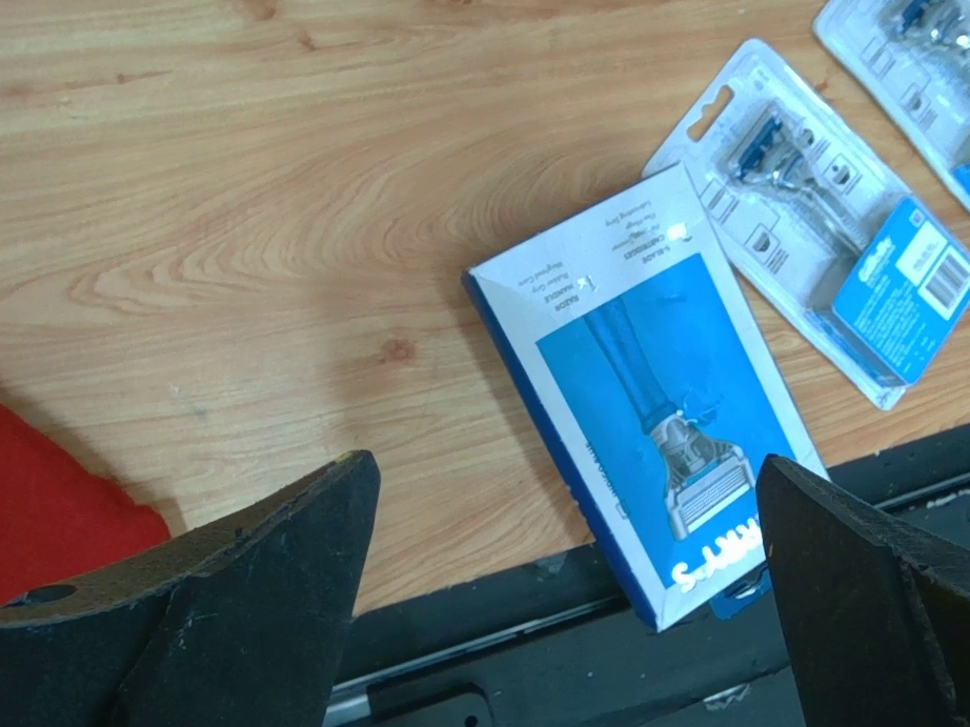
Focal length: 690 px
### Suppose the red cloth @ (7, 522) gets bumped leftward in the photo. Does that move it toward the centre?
No.

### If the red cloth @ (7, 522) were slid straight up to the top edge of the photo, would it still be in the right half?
No.

